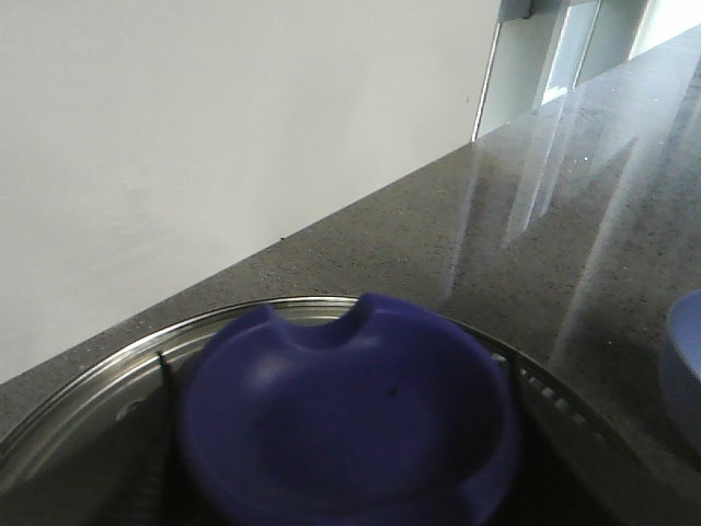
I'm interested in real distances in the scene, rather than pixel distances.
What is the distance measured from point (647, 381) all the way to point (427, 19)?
0.375m

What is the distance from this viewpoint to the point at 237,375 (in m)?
0.108

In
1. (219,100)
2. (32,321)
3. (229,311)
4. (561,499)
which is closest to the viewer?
(561,499)

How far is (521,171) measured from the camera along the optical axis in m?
0.660

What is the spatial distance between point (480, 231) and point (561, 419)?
45.5cm

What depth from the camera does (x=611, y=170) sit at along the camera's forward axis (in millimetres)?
679

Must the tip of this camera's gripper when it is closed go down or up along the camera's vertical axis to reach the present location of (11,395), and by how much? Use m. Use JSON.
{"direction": "down", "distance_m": 0.060}

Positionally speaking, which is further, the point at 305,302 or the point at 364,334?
the point at 305,302

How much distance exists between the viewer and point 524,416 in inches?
3.98

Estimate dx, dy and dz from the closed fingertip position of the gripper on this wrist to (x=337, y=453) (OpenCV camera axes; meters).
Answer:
(-0.002, 0.007, -0.015)

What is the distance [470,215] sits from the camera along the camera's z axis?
0.560 meters

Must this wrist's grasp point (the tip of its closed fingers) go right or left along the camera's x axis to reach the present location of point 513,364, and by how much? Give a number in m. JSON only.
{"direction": "right", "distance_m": 0.034}

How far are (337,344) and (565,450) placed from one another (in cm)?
4.9

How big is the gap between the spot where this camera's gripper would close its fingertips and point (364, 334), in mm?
13

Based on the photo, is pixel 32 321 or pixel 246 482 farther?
pixel 32 321

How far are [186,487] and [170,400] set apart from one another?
1.5 cm

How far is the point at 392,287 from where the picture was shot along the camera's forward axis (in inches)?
17.70

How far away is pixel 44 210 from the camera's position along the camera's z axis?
312 millimetres

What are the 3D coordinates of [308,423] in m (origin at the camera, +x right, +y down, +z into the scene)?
(-0.008, 0.035, 0.105)

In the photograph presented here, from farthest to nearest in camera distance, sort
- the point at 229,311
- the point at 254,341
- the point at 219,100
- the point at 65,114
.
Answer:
the point at 219,100, the point at 65,114, the point at 229,311, the point at 254,341

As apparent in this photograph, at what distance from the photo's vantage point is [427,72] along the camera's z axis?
0.571 meters

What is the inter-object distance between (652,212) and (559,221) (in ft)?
0.387

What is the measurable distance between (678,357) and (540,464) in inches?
10.89

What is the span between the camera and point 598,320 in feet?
1.422

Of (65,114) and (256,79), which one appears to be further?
(256,79)

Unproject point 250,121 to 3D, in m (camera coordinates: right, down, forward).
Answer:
(-0.076, -0.090, 0.406)

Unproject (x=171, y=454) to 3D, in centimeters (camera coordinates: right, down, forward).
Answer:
(-3.3, 3.9, 10.0)
